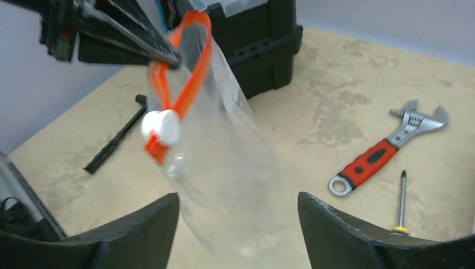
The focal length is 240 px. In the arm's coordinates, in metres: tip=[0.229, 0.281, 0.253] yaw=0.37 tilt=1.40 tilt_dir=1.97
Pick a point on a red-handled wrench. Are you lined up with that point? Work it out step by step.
Red-handled wrench: at (419, 123)
Going straight down, the gripper lands: below the picture
Error right in the picture ≈ 0.273 m
Error up in the picture ≈ 0.207 m
Picture right, in the arm's axes = (cos(yaw), sin(yaw)) = (cos(0.37), sin(0.37)) = (0.932, 0.362)
Picture up, in the arm's axes = (-sin(yaw), cos(yaw)) = (-0.362, 0.932)
Move = error right × picture right + error up × picture up = 0.273 × (0.932, 0.362) + 0.207 × (-0.362, 0.932) = (0.180, 0.292) m
Target = tip + move = (0.229, 0.281) + (0.180, 0.292) = (0.409, 0.573) m
Distance to move = √(0.180² + 0.292²) = 0.343 m
Lined up (within 0.02 m)? 0.343 ≥ 0.02, so no
